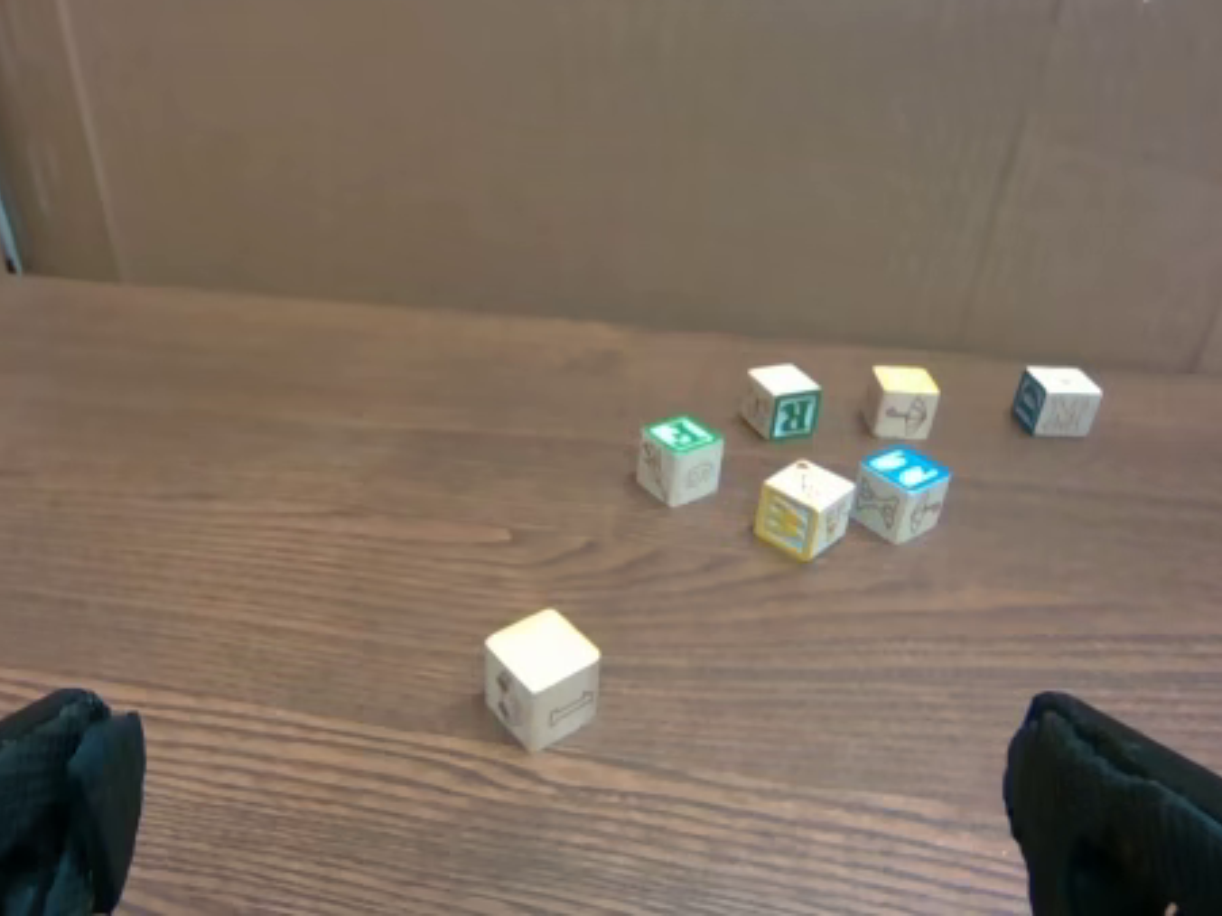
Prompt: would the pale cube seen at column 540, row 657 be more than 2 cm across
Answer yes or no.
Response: Yes

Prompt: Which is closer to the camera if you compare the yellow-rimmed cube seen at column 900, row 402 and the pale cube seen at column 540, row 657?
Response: The closer one is the pale cube.

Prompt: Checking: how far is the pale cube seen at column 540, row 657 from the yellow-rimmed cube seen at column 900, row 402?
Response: The distance is about 28 cm.

